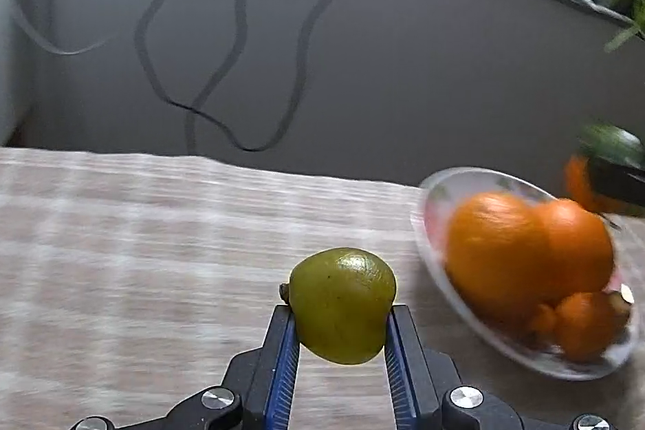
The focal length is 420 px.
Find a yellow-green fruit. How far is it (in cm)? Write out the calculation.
Pixel: (340, 296)
Endpoints: (326, 359), (351, 248)
Apparent size = sqrt((351 - 326)^2 + (359 - 248)^2) = 114 px
Physical size: about 3.3 cm
Distance from the camera = focal length * physical size / apparent size = 420 * 3.3 / 114 = 12.2 cm
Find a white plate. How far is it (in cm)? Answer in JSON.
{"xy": [443, 190], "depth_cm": 28.8}
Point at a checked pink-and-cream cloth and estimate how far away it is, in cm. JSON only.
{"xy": [12, 296], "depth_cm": 16.2}
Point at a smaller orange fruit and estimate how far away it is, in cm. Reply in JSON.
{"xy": [588, 318], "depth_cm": 19.6}
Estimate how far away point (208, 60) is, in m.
0.48
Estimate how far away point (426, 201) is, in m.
0.27
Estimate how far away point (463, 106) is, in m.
0.62
